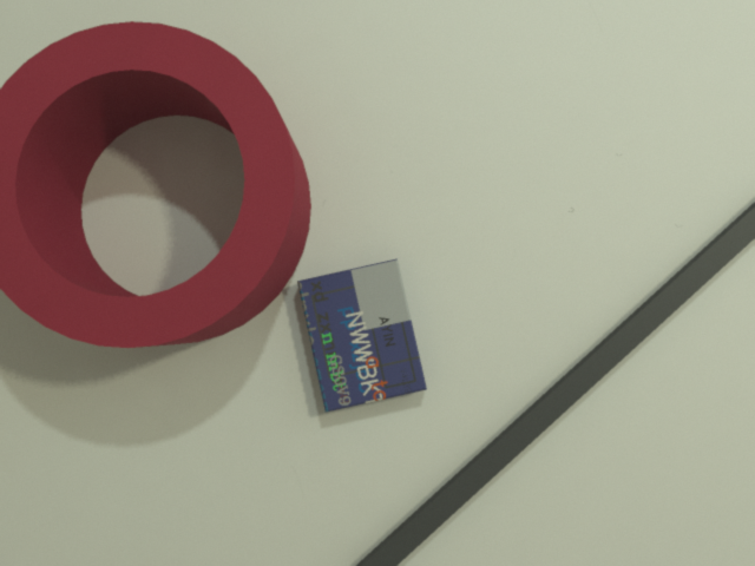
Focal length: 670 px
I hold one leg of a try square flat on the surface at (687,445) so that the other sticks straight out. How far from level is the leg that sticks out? approx. 90°
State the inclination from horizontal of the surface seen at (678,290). approx. 0°
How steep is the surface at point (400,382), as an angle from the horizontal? approx. 0°
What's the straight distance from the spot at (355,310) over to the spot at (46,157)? approx. 124 mm
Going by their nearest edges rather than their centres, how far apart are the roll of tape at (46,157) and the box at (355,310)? approx. 4 mm
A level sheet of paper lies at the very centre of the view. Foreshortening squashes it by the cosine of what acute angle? approx. 4°
